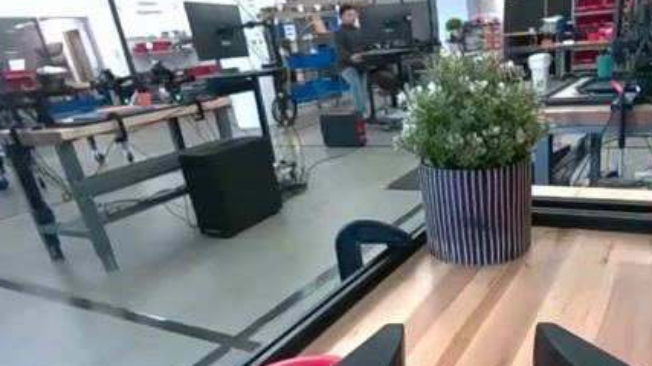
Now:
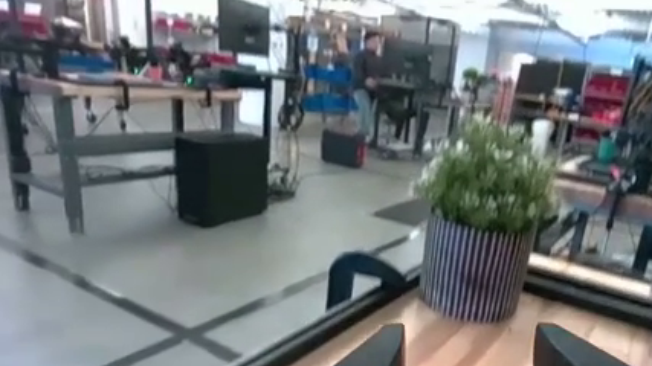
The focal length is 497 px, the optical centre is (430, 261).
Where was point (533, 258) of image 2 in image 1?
[539, 188]
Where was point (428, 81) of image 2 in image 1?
[412, 42]
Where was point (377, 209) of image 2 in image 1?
[390, 182]
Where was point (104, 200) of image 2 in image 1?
[128, 232]
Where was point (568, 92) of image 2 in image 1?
[558, 18]
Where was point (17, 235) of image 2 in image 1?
[59, 284]
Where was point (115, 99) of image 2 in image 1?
[113, 133]
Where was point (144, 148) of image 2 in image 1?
[153, 174]
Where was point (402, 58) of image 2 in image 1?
[381, 25]
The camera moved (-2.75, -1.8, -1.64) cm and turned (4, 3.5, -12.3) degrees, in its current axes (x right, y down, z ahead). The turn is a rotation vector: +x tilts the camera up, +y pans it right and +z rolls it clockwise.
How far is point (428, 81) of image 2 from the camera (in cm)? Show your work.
Match in image 1: (412, 42)
Lens distortion: small
Without the rotation = (412, 42) rotated by (-4, -3.5, 12.3) degrees = (425, 80)
Parallax in x = 425 - 428 = -3 px, too small to triangulate
Depth ≈ 496.4 cm
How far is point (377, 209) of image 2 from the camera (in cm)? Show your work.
Match in image 1: (390, 182)
Lens distortion: small
Without the rotation = (390, 182) rotated by (-4, -3.5, 12.3) degrees = (374, 207)
Parallax in x = 374 - 377 = -3 px, too small to triangulate
Depth ≈ 402.2 cm
